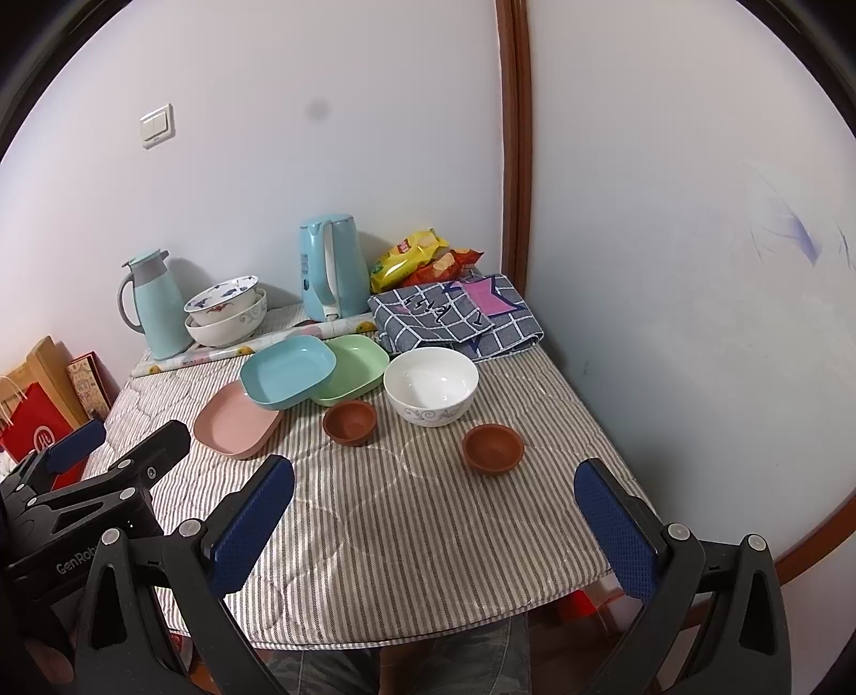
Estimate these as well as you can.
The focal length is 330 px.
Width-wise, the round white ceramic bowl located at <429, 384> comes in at 0.118 metres.
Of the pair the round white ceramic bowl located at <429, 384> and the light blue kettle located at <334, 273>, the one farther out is the light blue kettle.
